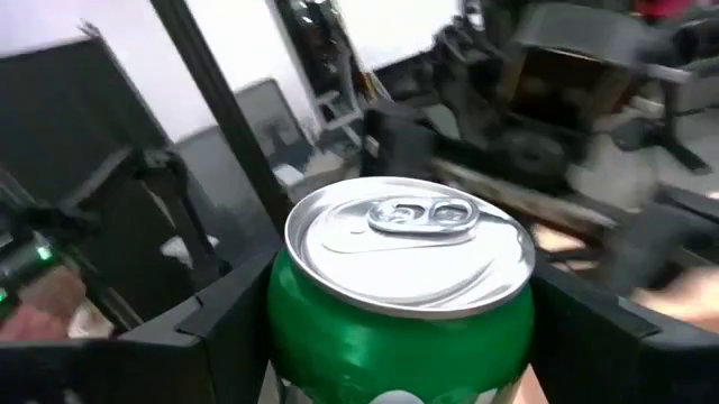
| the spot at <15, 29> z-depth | 2.09 m |
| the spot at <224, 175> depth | 1.91 m |
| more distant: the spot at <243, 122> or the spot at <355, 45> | the spot at <355, 45> |
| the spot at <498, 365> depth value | 0.07 m |
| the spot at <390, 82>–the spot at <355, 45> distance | 0.42 m |
